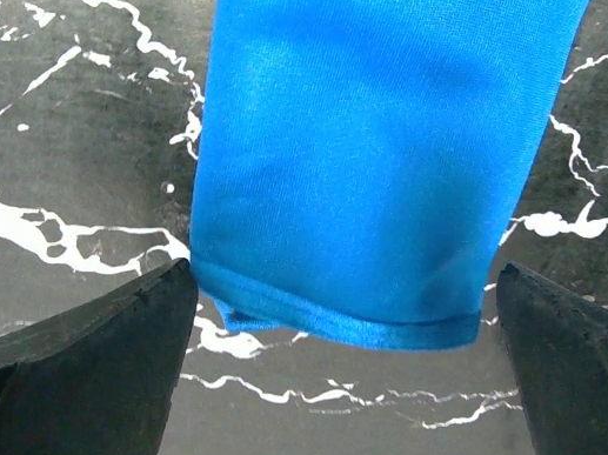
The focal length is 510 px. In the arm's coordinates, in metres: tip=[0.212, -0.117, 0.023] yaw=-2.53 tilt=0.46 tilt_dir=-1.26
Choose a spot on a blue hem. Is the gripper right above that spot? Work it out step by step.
Blue hem: pixel (256, 306)
Spot straight below the gripper: (344, 268)
Error right in the picture ≈ -0.025 m
Error up in the picture ≈ 0.001 m
Picture right, in the arm's axes = (cos(yaw), sin(yaw)) = (cos(-2.53), sin(-2.53)) = (-0.819, -0.574)
Picture up, in the arm's axes = (-sin(yaw), cos(yaw)) = (0.574, -0.819)
Move = error right × picture right + error up × picture up = -0.025 × (-0.819, -0.574) + 0.001 × (0.574, -0.819) = (0.021, 0.014) m
Goal = tip + move = (0.212, -0.117) + (0.021, 0.014) = (0.233, -0.103) m
Distance to move = √(0.021² + 0.014²) = 0.025 m
Lined up (within 0.02 m)? 0.025 ≥ 0.02, so no
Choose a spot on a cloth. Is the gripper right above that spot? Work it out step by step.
Cloth: pixel (394, 26)
Spot straight below the gripper: (344, 268)
Error right in the picture ≈ 0.010 m
Error up in the picture ≈ 0.068 m
Picture right, in the arm's axes = (cos(yaw), sin(yaw)) = (cos(-2.53), sin(-2.53)) = (-0.819, -0.574)
Picture up, in the arm's axes = (-sin(yaw), cos(yaw)) = (0.574, -0.819)
Move = error right × picture right + error up × picture up = 0.010 × (-0.819, -0.574) + 0.068 × (0.574, -0.819) = (0.031, -0.061) m
Goal = tip + move = (0.212, -0.117) + (0.031, -0.061) = (0.243, -0.178) m
Distance to move = √(0.031² + (-0.061)²) = 0.068 m
Lined up (within 0.02 m)? 0.068 ≥ 0.02, so no
